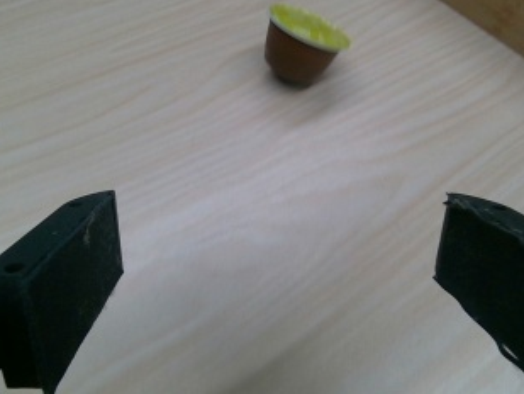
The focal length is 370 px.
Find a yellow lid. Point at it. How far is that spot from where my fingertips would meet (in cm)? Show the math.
Where the fingertips would meet: pixel (277, 214), depth ≈ 11.4 cm
Yellow lid: pixel (302, 24), depth ≈ 22.5 cm
Forward = object depth - fingertip depth = 22.5 - 11.4 = 11.1 cm
Right of the fingertips ≈ 2.5 cm
Down from the fingertips ≈ -10.9 cm
Distance = √(forward² + right² + down²) = √(11.1² + 2.5² + (-10.9)²) = 15.8 cm
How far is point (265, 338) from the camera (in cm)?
15.5
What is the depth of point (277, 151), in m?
0.209
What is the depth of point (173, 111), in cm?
22.7
